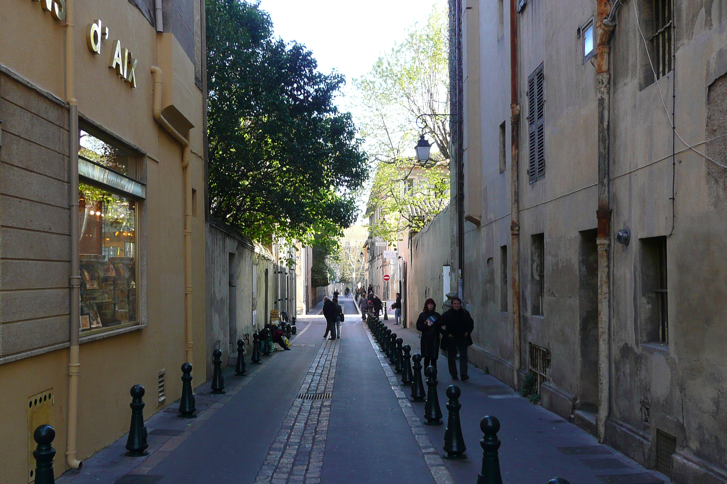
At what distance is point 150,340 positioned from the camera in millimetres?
10773

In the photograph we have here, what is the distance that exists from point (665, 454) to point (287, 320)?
2485 centimetres

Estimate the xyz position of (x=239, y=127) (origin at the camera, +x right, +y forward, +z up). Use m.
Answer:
(-3.53, 20.31, 3.25)

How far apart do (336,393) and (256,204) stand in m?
9.91

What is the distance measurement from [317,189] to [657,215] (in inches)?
607

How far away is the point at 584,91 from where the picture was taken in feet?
32.8

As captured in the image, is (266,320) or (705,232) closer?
(705,232)

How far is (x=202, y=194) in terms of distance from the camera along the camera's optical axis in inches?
586

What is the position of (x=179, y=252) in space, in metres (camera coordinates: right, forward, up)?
(-3.31, 12.79, -0.18)

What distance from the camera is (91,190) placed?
8698mm

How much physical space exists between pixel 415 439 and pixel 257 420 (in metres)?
2.61

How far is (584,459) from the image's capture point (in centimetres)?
808

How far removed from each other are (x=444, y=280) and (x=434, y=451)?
14.7 metres

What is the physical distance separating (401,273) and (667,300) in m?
34.8

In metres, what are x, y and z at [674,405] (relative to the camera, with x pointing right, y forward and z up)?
(3.05, 7.11, -1.61)

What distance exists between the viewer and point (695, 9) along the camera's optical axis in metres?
6.78

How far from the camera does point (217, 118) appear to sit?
64.8ft

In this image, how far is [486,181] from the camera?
17.3 metres

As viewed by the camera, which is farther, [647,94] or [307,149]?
[307,149]

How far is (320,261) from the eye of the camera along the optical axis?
248ft

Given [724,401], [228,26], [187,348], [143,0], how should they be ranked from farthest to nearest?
[228,26]
[187,348]
[143,0]
[724,401]

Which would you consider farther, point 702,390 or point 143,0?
point 143,0

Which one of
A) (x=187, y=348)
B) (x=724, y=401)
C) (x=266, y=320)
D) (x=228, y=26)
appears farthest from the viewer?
(x=266, y=320)
